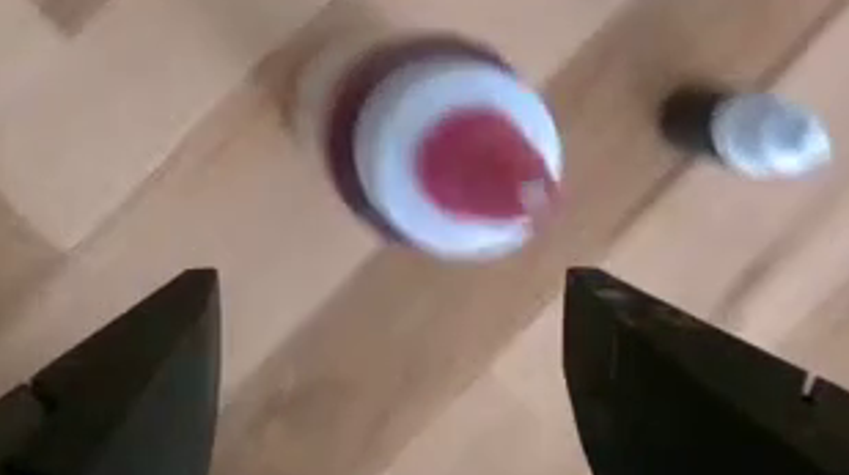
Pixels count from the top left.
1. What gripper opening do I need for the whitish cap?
Somewhere near 2.9 cm.
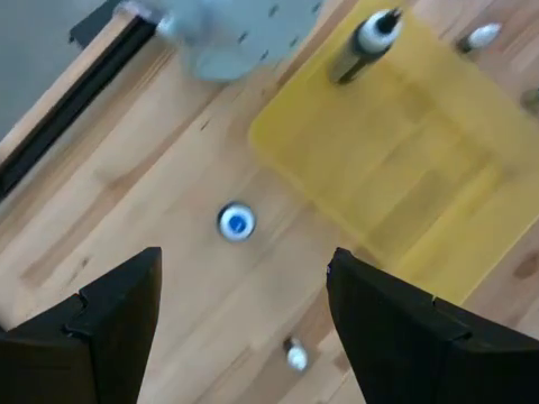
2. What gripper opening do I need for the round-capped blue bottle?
Somewhere near 3.9 cm.
